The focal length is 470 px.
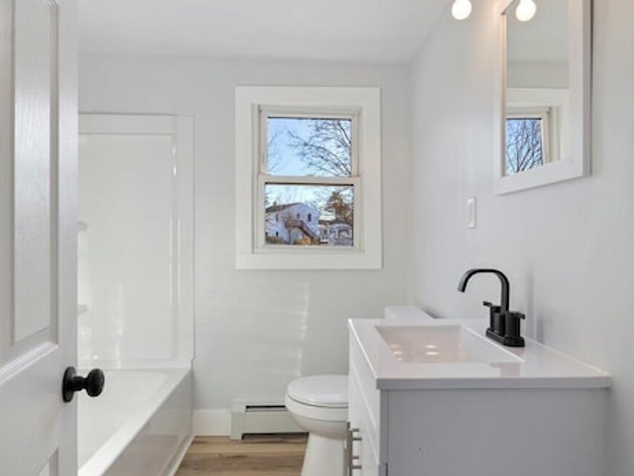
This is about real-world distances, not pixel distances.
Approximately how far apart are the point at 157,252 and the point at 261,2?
4.88ft

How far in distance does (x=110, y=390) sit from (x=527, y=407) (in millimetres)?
2329

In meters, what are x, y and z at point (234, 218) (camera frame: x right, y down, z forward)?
(-0.49, -0.12, 2.78)

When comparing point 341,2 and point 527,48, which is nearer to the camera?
point 527,48

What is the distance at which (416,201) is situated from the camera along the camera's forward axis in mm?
2700

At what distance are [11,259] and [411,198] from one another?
239 centimetres

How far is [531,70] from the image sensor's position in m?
1.32

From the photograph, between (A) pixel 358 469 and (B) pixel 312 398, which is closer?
(A) pixel 358 469

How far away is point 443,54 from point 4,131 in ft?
6.52

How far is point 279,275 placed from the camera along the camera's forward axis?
9.19 feet

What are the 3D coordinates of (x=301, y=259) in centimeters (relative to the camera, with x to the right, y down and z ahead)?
(-9, 13, 280)

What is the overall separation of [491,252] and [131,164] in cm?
209

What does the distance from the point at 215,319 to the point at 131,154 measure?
3.57ft

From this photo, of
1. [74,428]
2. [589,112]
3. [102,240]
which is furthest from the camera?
[102,240]

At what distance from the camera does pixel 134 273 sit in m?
2.75

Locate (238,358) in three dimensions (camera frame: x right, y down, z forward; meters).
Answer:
(-0.47, 0.72, 2.80)

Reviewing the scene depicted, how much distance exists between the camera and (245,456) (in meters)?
2.50

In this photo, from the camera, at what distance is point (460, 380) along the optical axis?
94 cm

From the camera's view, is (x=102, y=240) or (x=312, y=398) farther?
(x=102, y=240)

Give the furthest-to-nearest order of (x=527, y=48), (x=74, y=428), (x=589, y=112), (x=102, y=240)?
(x=102, y=240)
(x=527, y=48)
(x=589, y=112)
(x=74, y=428)

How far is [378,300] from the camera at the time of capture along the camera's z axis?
112 inches

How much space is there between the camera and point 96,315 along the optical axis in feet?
8.99

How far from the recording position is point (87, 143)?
2.71 metres
